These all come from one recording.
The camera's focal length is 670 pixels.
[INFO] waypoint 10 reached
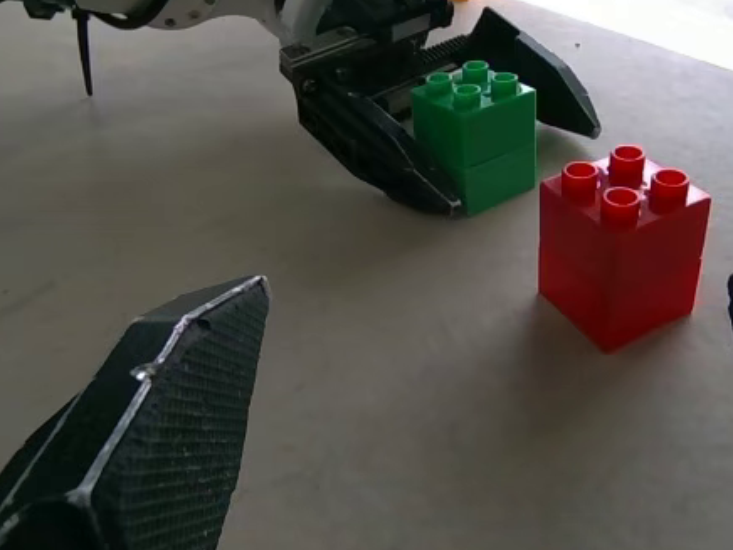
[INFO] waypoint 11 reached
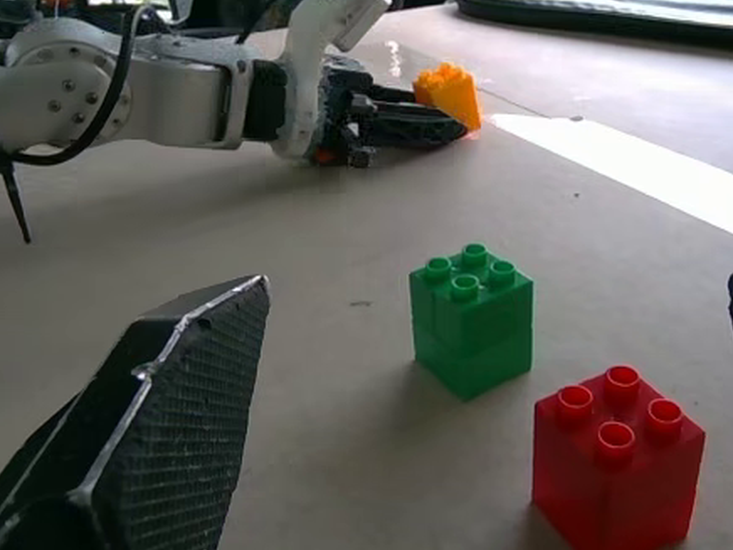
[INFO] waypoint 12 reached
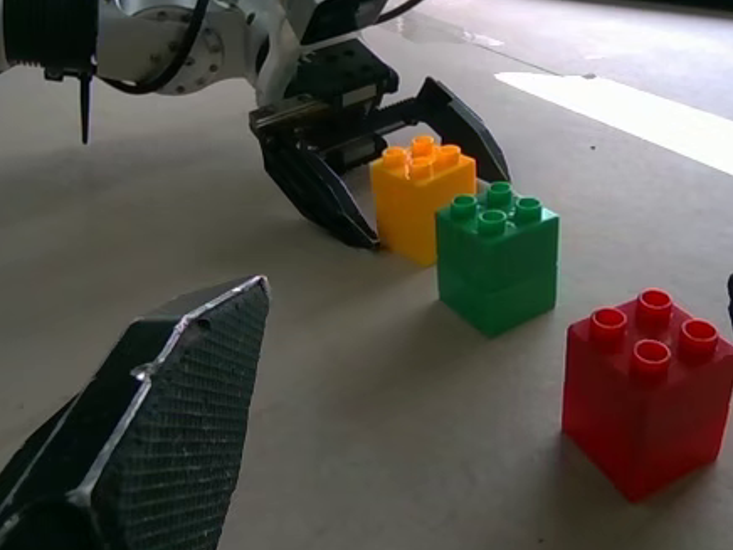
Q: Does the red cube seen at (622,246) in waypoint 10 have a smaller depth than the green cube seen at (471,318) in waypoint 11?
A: yes
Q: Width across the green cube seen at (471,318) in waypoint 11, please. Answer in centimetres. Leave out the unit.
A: 4.3
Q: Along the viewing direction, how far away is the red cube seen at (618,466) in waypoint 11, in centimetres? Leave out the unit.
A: 15.8
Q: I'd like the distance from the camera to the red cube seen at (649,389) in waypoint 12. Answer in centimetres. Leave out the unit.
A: 15.7
